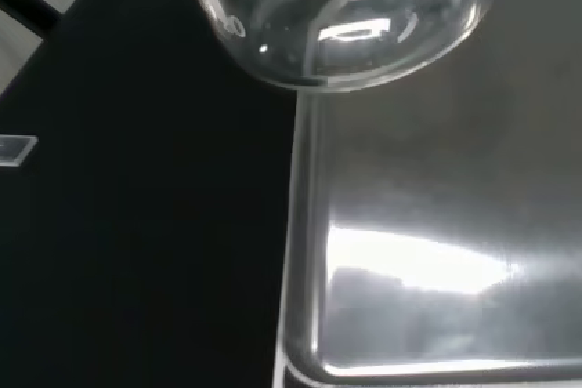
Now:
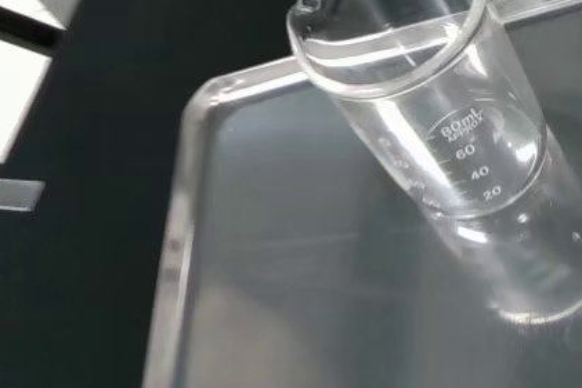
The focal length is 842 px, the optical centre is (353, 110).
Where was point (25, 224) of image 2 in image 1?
[14, 173]
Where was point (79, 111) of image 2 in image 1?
[91, 67]
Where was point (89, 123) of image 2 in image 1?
[104, 78]
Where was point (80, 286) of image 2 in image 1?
[94, 233]
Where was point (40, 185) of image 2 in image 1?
[36, 137]
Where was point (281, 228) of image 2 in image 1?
[435, 109]
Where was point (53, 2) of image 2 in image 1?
out of view
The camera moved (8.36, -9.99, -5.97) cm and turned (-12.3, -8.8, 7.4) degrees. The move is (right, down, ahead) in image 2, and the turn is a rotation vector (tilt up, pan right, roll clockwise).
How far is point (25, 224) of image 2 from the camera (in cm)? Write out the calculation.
In image 1: (14, 173)
Lens distortion: small
With the camera's turn undone = (14, 173) rotated by (12.3, 8.8, -7.4) degrees = (155, 26)
Shift in y = 26 − 224 = -198 px
Pixels from centre = 26 − 110 = -84 px
Depth = (focal length × move down − pixels from centre × move ahead) / shift = (842 × (-9.99) − (-84) × (-5.97)) / (-198) = (-8411.58 − 501.48) / (-198) = -8913.06 / (-198) = 45.0 cm
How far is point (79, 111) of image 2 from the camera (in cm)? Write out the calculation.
In image 1: (91, 67)
Lens distortion: small
With the camera's turn undone = (91, 67) rotated by (12.3, 8.8, -7.4) degrees = (207, -88)
Shift in y = -88 − 111 = -199 px
Pixels from centre = -88 − 110 = -198 px
Depth = (focal length × move down − pixels from centre × move ahead) / shift = (842 × (-9.99) − (-198) × (-5.97)) / (-199) = (-8411.58 − 1182.06) / (-199) = -9593.64 / (-199) = 48.2 cm
